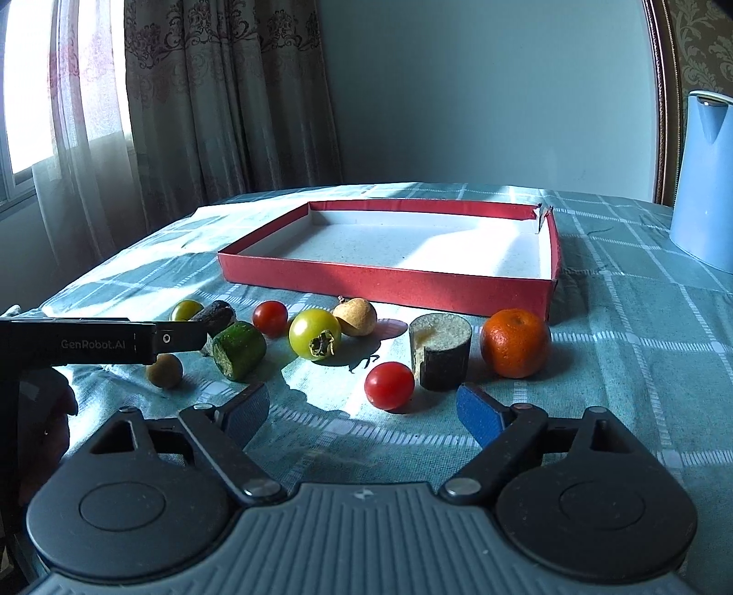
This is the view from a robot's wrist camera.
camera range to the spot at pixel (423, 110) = 107.3 centimetres
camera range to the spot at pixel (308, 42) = 111.3 centimetres
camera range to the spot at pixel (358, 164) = 134.1 centimetres
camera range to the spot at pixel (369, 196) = 60.5 centimetres
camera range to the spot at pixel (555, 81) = 75.3 centimetres
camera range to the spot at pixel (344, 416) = 17.9 centimetres
